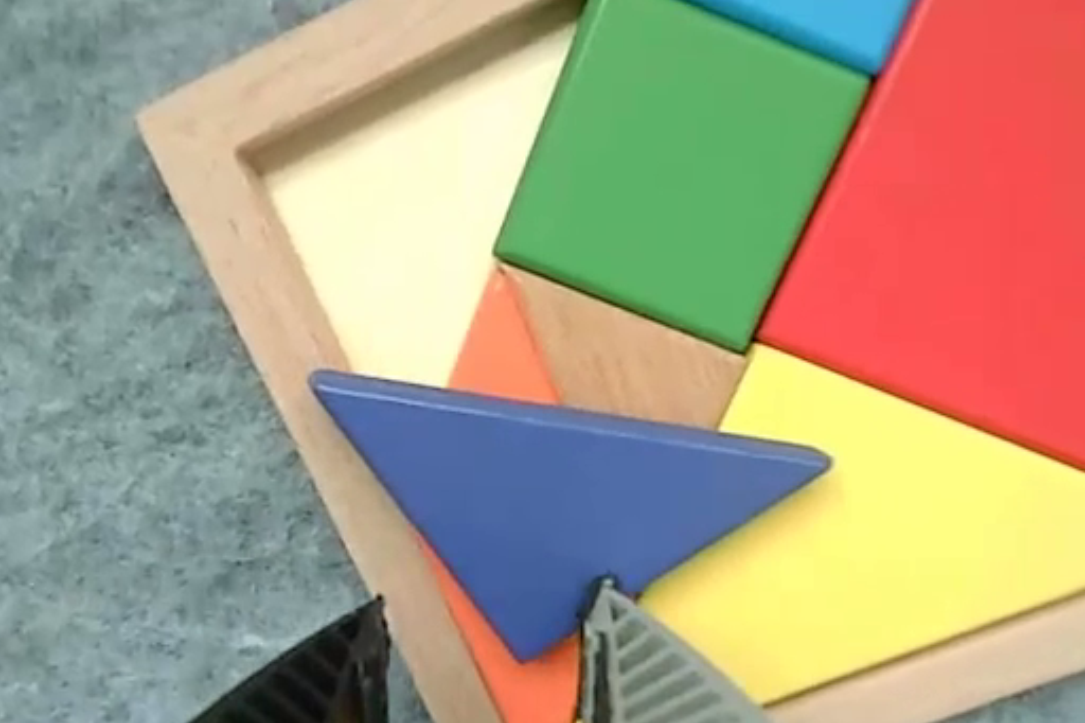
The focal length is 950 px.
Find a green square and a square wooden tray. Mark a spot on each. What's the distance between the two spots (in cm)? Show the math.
Green square: pixel (691, 134), depth ≈ 11.7 cm
Square wooden tray: pixel (348, 66), depth ≈ 11.8 cm
Difference across the image ≈ 4.3 cm
Depth difference = 11.8 − 11.7 = 0.1 cm
Distance = √(difference across the image² + depth difference²) = √(4.3² + 0.1²) = 4.3 cm
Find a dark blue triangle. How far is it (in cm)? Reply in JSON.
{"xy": [537, 501], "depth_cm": 12.4}
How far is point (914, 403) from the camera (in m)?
0.124
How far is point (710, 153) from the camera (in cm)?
11.7
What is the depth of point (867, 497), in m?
0.128
